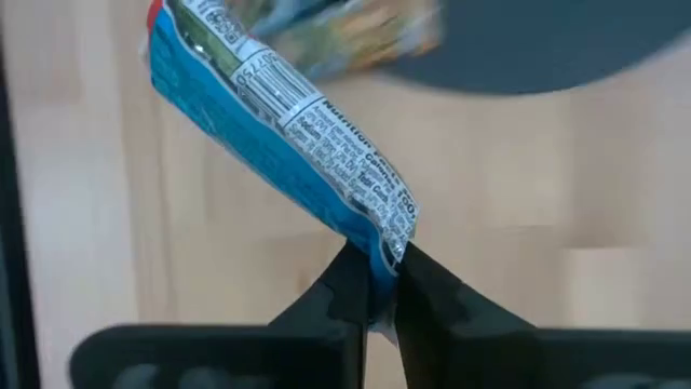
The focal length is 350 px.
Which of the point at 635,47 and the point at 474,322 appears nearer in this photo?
the point at 474,322

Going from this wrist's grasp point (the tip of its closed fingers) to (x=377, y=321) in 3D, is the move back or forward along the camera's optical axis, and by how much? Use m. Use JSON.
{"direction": "back", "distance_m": 0.021}

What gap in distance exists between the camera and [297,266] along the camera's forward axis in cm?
20.8

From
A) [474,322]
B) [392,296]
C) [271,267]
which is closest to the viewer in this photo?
[474,322]

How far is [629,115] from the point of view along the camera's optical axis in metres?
0.195

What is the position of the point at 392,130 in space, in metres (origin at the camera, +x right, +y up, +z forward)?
(0.027, 0.036, 0.202)

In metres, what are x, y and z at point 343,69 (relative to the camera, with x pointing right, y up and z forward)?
(-0.001, 0.064, 0.182)

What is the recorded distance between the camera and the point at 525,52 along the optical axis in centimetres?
19.2

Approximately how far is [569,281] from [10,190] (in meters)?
0.342

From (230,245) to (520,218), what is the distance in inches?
6.76

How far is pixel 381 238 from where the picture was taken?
86 mm

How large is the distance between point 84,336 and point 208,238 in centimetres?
10.4

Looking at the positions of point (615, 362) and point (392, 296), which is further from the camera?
point (392, 296)

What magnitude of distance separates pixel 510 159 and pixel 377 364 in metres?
0.144

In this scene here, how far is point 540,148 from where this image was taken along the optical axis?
0.199 metres

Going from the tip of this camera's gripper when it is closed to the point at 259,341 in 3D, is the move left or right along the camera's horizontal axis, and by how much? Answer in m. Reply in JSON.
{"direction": "left", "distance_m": 0.019}

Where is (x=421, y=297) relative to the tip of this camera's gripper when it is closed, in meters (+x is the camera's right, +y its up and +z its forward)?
(0.004, -0.001, -0.043)

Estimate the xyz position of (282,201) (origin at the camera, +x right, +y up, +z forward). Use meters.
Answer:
(-0.037, -0.005, 0.207)

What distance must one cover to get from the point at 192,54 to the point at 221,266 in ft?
0.489

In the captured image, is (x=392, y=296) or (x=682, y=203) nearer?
(x=392, y=296)

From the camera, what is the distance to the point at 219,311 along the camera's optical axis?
0.697ft

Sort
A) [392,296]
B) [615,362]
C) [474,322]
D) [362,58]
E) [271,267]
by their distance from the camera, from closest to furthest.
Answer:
[615,362]
[474,322]
[392,296]
[362,58]
[271,267]

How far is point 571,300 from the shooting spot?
202 mm

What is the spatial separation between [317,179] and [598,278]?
0.198m

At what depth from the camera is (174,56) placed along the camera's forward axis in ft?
0.305

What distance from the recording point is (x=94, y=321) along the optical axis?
0.217 meters

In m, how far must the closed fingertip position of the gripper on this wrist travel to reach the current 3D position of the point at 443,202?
0.105
